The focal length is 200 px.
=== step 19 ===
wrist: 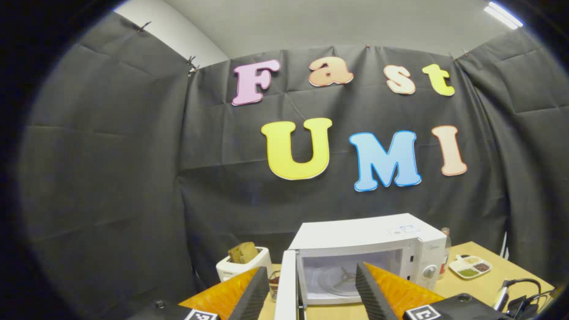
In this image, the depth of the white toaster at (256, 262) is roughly 59.0 cm.
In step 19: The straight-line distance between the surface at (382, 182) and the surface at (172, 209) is 108.5 cm.
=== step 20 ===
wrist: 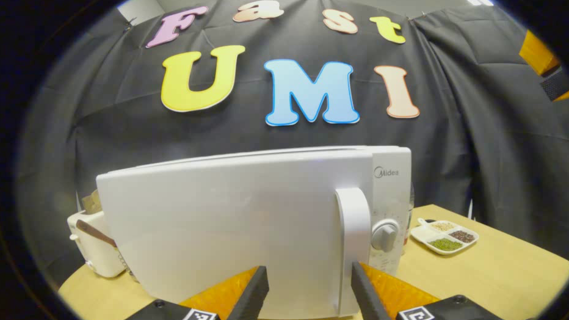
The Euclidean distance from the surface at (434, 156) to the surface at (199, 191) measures 96.5 cm.
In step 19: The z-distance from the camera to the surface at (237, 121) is 107.8 cm.
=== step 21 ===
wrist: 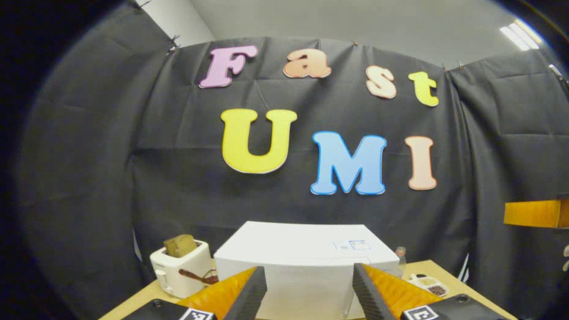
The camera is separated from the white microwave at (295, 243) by 48.2 cm.
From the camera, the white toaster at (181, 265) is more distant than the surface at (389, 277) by 36.5 cm.
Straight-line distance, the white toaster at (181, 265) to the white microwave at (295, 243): 37.6 cm.
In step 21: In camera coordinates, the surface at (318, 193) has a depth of 87.1 cm.
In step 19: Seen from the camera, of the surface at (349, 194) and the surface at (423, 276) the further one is the surface at (349, 194).
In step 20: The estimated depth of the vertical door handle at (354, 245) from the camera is 13.2 cm.
